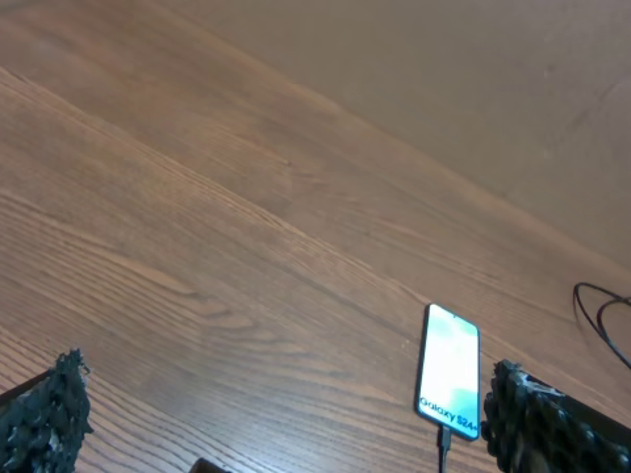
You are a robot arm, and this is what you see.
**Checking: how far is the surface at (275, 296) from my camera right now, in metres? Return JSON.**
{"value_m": 0.478}

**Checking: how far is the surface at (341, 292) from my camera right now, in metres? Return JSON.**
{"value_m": 0.524}

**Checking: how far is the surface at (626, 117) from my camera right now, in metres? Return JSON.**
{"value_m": 0.737}

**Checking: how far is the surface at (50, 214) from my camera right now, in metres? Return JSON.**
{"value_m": 0.423}

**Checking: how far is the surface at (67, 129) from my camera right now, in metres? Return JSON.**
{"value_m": 0.506}

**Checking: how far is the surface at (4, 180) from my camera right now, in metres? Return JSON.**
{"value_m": 0.424}

